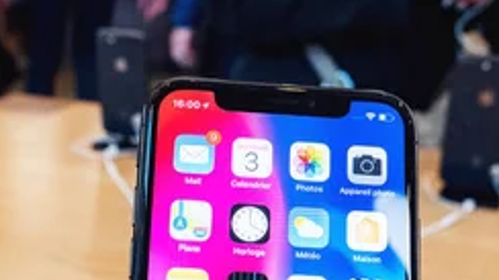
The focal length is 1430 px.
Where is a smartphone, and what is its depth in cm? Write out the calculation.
Pixel: (483, 127)
Edges: (471, 199), (495, 58)
Span in pixels = √((495 - 471)² + (199 - 58)²) = 143 px
True span ≈ 14.0 cm
Distance = focal length × true span / span in pixels = 1430 × 14.0 / 143 = 140.0 cm
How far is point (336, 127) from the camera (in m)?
1.01
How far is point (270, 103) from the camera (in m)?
1.01
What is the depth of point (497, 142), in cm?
139.8
